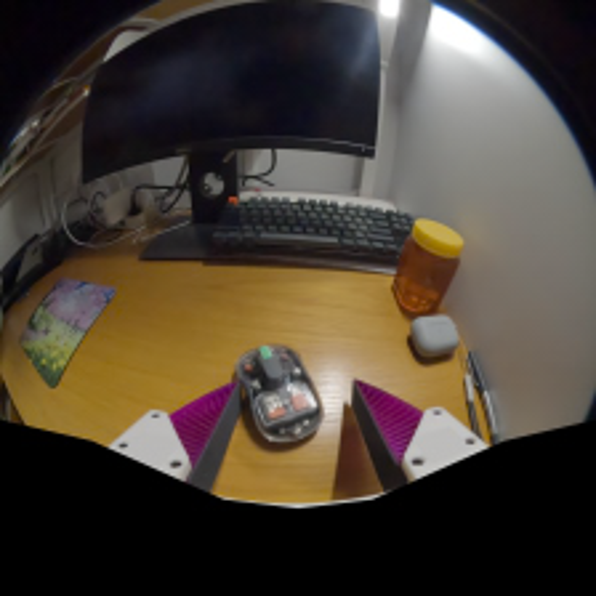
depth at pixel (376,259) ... 359 millimeters
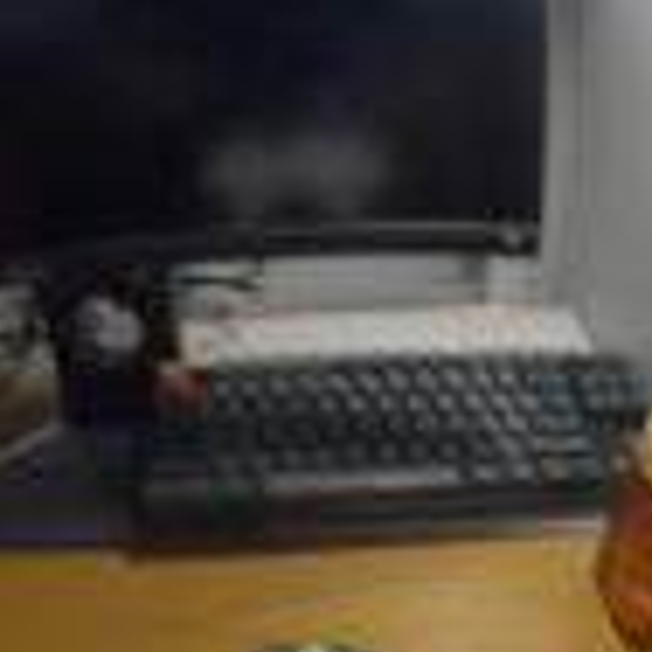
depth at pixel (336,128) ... 295 millimeters
